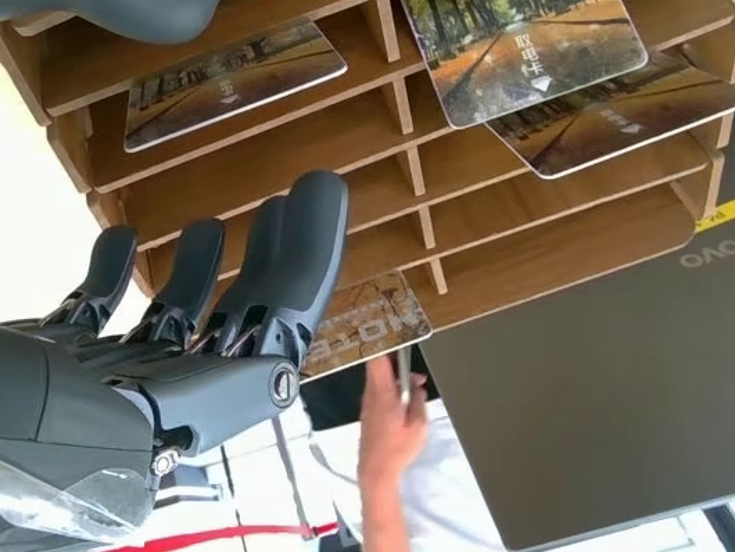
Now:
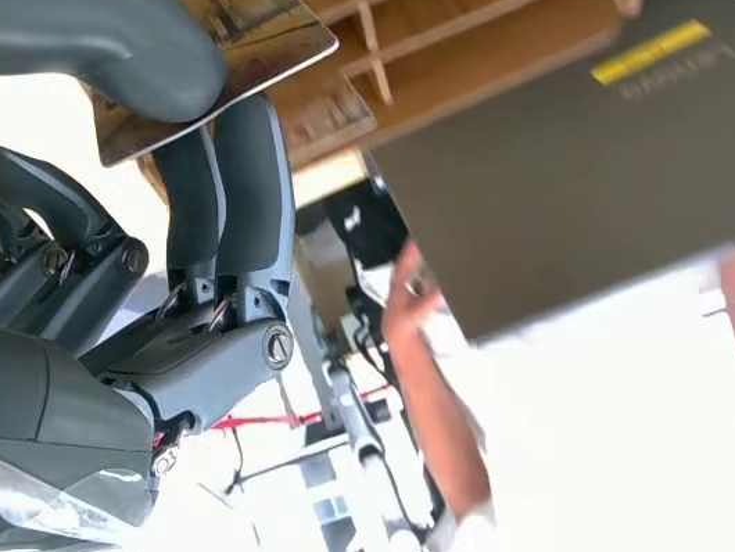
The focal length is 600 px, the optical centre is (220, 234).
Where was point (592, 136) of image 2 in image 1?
[659, 318]
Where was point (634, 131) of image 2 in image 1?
[706, 318]
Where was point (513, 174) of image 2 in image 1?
[572, 351]
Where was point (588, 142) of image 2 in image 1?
[654, 324]
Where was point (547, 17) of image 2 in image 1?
[615, 219]
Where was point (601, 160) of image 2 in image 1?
[670, 347]
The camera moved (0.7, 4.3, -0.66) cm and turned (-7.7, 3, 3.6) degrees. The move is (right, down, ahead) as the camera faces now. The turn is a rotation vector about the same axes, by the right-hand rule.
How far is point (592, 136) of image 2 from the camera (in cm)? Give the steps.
Match in image 1: (659, 318)
Lens distortion: small
Without the rotation = (659, 318) rotated by (7.7, -3, -3.6) degrees = (612, 210)
Disparity in y = 210 - 136 = 74 px
Pixels from centre = 210 - 234 = -24 px
Depth = (focal length * move down - pixels from centre * move ahead) / disparity = (600 * 4.3 - (-24) * (-0.66)) / 74 = (2580 - 15.84) / 74 = 2564.16 / 74 = 34.7 cm
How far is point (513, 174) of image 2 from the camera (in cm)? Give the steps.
Match in image 1: (572, 351)
Lens distortion: small
Without the rotation = (572, 351) rotated by (7.7, -3, -3.6) degrees = (530, 247)
Disparity in y = 247 - 174 = 73 px
Pixels from centre = 247 - 234 = 13 px
Depth = (focal length * move down - pixels from centre * move ahead) / disparity = (600 * 4.3 - 13 * (-0.66)) / 73 = (2580 - (-8.58)) / 73 = 2588.58 / 73 = 35.5 cm
